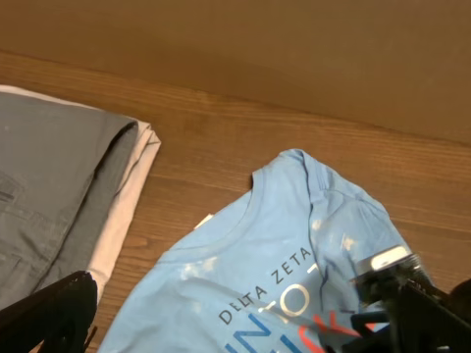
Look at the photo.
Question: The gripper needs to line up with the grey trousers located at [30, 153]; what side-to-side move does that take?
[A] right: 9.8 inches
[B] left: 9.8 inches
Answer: [B] left: 9.8 inches

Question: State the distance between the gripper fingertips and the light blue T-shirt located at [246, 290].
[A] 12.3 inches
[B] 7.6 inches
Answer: [A] 12.3 inches

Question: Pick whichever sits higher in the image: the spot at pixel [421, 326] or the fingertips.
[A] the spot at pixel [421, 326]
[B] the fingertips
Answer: [B] the fingertips

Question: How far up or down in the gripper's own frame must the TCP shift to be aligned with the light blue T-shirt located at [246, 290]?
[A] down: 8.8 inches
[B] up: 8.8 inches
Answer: [A] down: 8.8 inches

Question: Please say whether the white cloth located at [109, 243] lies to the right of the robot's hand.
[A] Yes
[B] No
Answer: [B] No

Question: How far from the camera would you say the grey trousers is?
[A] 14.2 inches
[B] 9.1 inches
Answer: [A] 14.2 inches

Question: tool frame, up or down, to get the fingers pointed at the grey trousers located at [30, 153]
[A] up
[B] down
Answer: [B] down

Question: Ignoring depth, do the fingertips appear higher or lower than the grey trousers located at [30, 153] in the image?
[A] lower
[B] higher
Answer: [A] lower

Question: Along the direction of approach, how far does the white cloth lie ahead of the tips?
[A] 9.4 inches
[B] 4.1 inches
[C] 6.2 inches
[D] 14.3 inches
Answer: [A] 9.4 inches

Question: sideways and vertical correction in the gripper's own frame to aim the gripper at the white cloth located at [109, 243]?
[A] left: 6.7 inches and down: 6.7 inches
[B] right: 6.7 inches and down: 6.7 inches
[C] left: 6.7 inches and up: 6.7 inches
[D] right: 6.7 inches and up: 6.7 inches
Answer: [A] left: 6.7 inches and down: 6.7 inches

